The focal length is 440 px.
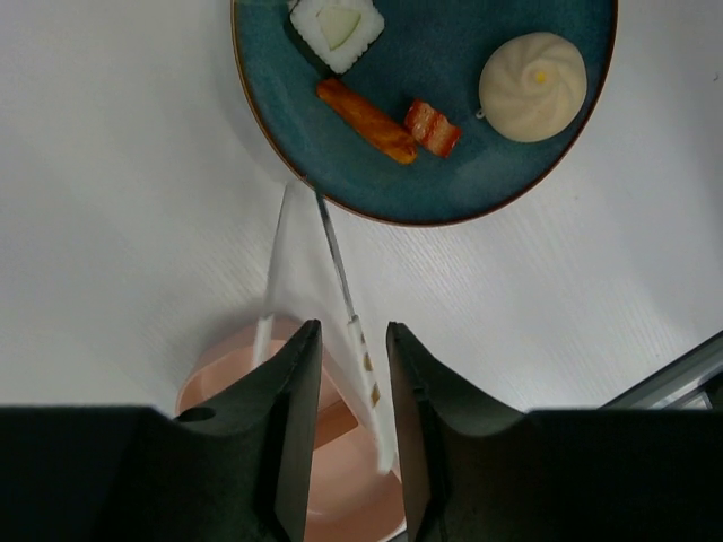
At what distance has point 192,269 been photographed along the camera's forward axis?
29.2 centimetres

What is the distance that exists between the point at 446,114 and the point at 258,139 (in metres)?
0.118

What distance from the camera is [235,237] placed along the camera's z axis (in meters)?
0.289

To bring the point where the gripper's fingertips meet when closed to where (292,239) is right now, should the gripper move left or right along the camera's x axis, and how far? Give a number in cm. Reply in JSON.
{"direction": "left", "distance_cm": 4.5}

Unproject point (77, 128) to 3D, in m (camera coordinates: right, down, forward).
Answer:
(-0.170, -0.087, 0.259)

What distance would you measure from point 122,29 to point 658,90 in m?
0.336

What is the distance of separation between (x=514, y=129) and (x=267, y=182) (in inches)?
6.02

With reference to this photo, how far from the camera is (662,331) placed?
0.349m

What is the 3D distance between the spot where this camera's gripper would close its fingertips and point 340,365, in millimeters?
183

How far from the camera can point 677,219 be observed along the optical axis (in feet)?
1.054

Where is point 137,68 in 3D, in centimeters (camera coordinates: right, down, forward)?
(-13.1, -12.0, 25.3)

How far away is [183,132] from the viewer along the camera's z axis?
0.266m

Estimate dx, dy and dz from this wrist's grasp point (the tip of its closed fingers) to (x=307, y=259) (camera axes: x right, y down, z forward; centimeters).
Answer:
(-3.6, -3.0, 14.9)

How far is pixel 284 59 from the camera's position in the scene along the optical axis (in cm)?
24.2

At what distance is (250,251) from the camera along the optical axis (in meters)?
0.292

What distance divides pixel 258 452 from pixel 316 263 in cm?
24.6

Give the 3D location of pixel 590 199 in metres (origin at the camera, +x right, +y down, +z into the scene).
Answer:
(0.160, -0.054, 0.309)

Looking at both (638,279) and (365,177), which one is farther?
(638,279)

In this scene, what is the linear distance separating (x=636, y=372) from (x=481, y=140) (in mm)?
237

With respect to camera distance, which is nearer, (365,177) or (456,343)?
(365,177)

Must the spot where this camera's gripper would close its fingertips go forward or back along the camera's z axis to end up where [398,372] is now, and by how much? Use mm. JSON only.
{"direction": "back", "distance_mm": 31}

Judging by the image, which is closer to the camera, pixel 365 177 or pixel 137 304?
pixel 365 177

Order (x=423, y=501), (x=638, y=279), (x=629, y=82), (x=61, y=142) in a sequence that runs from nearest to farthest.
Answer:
1. (x=423, y=501)
2. (x=61, y=142)
3. (x=629, y=82)
4. (x=638, y=279)

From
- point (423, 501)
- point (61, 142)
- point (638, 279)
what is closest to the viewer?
point (423, 501)

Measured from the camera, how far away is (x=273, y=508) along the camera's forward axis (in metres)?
0.067

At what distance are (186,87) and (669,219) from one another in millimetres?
343

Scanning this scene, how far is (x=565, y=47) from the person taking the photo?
23.6cm
